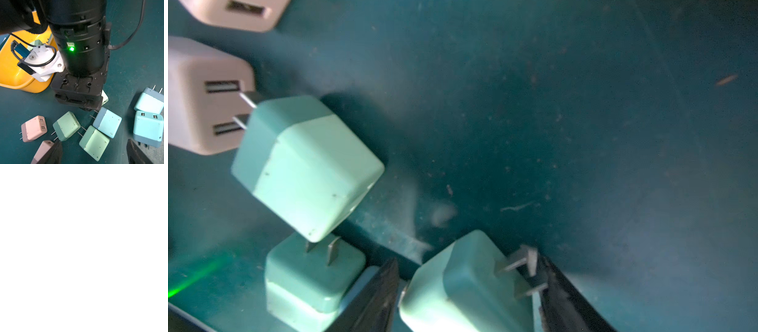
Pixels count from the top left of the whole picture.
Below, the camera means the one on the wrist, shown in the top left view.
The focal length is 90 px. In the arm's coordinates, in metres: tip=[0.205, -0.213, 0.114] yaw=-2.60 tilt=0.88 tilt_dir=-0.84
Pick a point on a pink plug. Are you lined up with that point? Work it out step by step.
Pink plug: pixel (34, 128)
Going straight down, the gripper lands at: (103, 133)
Gap right in the picture ≈ -0.149 m
Gap up in the picture ≈ 0.009 m
Picture right, in the arm's axes = (cos(yaw), sin(yaw)) = (cos(-2.60), sin(-2.60)) = (-0.857, -0.516)
Picture up, in the arm's axes = (-sin(yaw), cos(yaw)) = (0.516, -0.857)
Move = gap right * picture right + gap up * picture up = -0.149 * (-0.857, -0.516) + 0.009 * (0.516, -0.857) = (0.132, 0.069) m
Goal = tip + move = (0.205, -0.213) + (0.132, 0.069) = (0.337, -0.144) m
Distance to move = sqrt(0.132^2 + 0.069^2) = 0.149 m
Lined up (within 0.02 m)? 0.149 >= 0.02, so no
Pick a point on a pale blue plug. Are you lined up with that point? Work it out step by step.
Pale blue plug: pixel (107, 123)
Going straight down, the gripper lands at: (103, 133)
Gap right in the picture ≈ 0.009 m
Gap up in the picture ≈ 0.017 m
Picture right, in the arm's axes = (cos(yaw), sin(yaw)) = (cos(-2.60), sin(-2.60)) = (-0.857, -0.516)
Picture up, in the arm's axes = (-sin(yaw), cos(yaw)) = (0.516, -0.857)
Move = gap right * picture right + gap up * picture up = 0.009 * (-0.857, -0.516) + 0.017 * (0.516, -0.857) = (0.001, -0.019) m
Goal = tip + move = (0.205, -0.213) + (0.001, -0.019) = (0.206, -0.232) m
Distance to move = sqrt(0.001^2 + (-0.019)^2) = 0.019 m
Lined up (within 0.02 m)? 0.019 < 0.02, so yes
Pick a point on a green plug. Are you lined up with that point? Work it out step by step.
Green plug: pixel (66, 125)
Going straight down, the gripper lands at: (103, 133)
Gap right in the picture ≈ -0.073 m
Gap up in the picture ≈ 0.013 m
Picture right, in the arm's axes = (cos(yaw), sin(yaw)) = (cos(-2.60), sin(-2.60)) = (-0.857, -0.516)
Picture up, in the arm's axes = (-sin(yaw), cos(yaw)) = (0.516, -0.857)
Move = gap right * picture right + gap up * picture up = -0.073 * (-0.857, -0.516) + 0.013 * (0.516, -0.857) = (0.069, 0.027) m
Goal = tip + move = (0.205, -0.213) + (0.069, 0.027) = (0.274, -0.186) m
Distance to move = sqrt(0.069^2 + 0.027^2) = 0.074 m
Lined up (within 0.02 m)? 0.074 >= 0.02, so no
